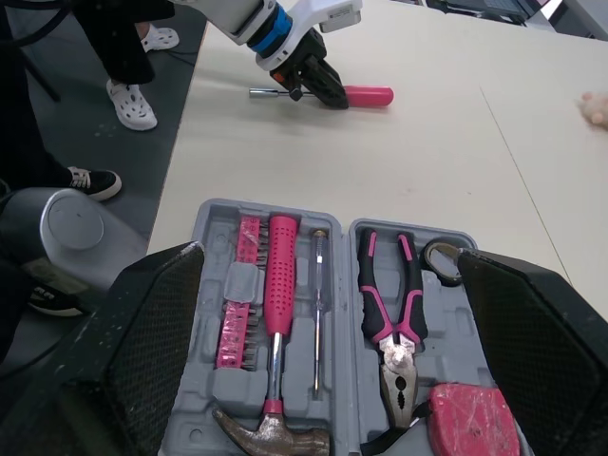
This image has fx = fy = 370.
Taking 50 centimetres as the threshold, is the thin screwdriver at (319, 275) beyond it from the camera? Yes or no?
no
Is the distance from the camera to the bit strip at (241, 318) greater than the distance to the surface at (294, 77)? Yes or no?
no
I want to know how far the surface at (229, 405) is from the camera. Answer in cm. Tell me briefly.
23.2 centimetres.
Please determine whether the surface at (285, 230) is closer to the camera than the surface at (327, 342). Yes or no?
no
What depth does the camera see the surface at (346, 427) at in cm? Tell me briefly.
It's 23.2 centimetres away.
Tell me how far into the scene the surface at (291, 398) sits, measured from the camera. Answer in cm. Tell me briefly.
It's 23.8 centimetres away.
depth of the surface at (224, 143)
Answer in cm. Tell me briefly.
Looks like 38.7 centimetres.
